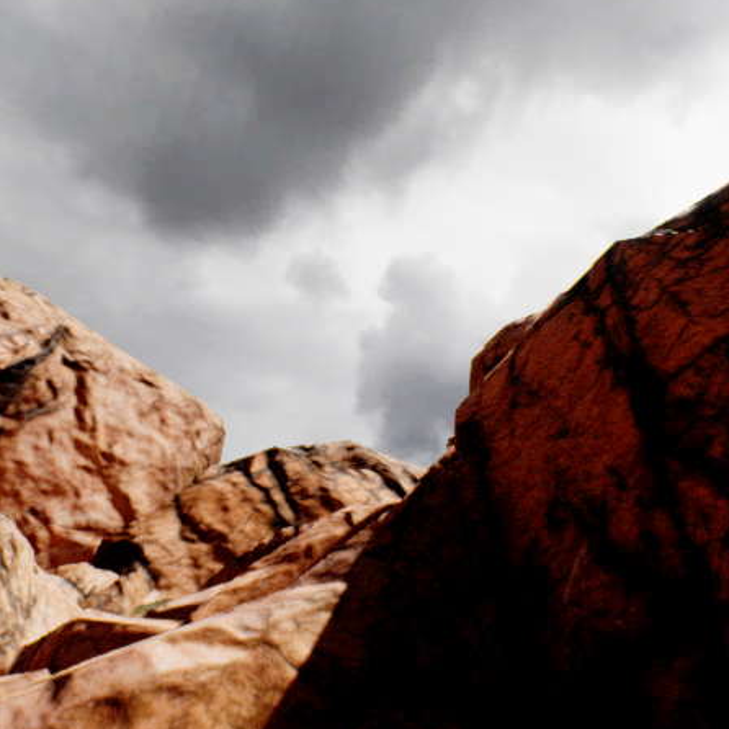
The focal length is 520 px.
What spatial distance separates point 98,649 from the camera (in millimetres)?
12672

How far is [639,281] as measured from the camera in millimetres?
11486

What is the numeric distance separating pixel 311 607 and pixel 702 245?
988 cm

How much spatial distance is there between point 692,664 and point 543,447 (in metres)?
4.57

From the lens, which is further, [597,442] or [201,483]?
[201,483]

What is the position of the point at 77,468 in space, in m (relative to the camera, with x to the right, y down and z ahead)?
(-18.44, 6.57, 32.41)

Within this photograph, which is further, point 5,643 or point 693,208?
point 5,643

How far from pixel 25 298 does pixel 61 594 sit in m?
22.6

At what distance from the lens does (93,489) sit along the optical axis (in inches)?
1286

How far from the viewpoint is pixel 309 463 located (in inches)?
1561

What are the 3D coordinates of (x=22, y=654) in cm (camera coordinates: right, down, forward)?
(-914, 765, 1375)

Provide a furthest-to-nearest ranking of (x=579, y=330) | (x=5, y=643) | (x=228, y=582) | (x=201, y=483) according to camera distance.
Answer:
(x=201, y=483), (x=5, y=643), (x=228, y=582), (x=579, y=330)

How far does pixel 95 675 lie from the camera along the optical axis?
692 centimetres

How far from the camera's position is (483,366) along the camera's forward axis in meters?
18.1

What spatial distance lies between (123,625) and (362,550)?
664 cm

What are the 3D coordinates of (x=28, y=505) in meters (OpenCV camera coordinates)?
(-19.99, 8.31, 29.93)

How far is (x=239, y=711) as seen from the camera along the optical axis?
7.04 meters

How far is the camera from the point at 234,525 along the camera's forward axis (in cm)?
3399

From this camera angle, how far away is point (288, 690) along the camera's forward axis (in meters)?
7.59

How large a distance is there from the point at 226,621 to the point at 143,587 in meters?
24.2

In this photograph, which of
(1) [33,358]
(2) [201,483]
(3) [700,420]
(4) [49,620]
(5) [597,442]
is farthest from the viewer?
(2) [201,483]

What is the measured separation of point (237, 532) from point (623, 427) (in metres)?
28.3

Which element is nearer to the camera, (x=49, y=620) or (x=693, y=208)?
(x=693, y=208)
